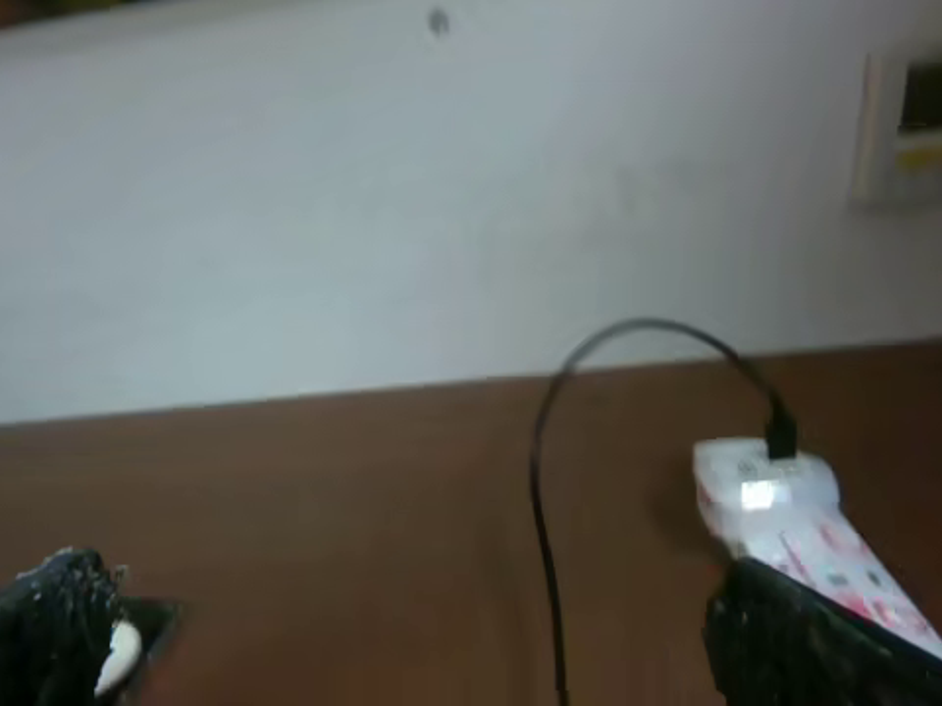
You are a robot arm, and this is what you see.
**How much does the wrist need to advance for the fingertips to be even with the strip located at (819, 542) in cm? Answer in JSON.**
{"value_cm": 20.3}

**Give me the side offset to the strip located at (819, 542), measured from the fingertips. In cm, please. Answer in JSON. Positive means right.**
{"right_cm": 22.0}

